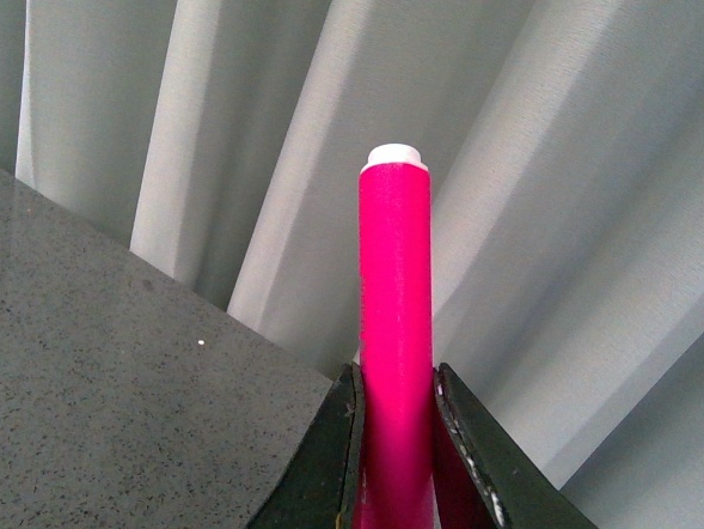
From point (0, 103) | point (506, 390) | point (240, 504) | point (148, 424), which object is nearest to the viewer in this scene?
point (240, 504)

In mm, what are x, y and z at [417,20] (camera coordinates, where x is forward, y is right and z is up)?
(307, 42, 156)

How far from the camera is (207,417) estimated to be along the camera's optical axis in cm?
32.9

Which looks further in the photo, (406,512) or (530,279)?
(530,279)

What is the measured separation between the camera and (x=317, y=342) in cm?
44.9

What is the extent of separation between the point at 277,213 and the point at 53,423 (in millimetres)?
206

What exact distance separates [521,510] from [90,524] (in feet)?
0.855

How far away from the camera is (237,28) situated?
13.98 inches

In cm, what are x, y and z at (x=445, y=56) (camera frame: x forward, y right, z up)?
(32.9, 6.4, 14.2)

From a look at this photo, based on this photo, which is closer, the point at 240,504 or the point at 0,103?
the point at 240,504

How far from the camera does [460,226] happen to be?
0.319m

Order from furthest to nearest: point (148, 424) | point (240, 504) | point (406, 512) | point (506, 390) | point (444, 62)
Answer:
point (506, 390) → point (444, 62) → point (148, 424) → point (240, 504) → point (406, 512)

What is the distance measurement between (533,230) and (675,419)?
180mm

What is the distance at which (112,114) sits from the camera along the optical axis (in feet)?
1.441

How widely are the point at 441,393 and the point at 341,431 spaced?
0.070 ft

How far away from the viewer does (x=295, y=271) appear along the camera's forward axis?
0.396 m

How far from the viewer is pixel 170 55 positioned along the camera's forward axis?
36.7 cm

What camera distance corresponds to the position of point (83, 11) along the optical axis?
1.250 ft

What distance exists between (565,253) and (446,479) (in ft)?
0.998

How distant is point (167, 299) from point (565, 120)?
34.1cm

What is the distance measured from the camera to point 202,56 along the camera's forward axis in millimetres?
355

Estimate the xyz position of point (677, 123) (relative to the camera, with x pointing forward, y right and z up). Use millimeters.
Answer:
(293, 198, 86)
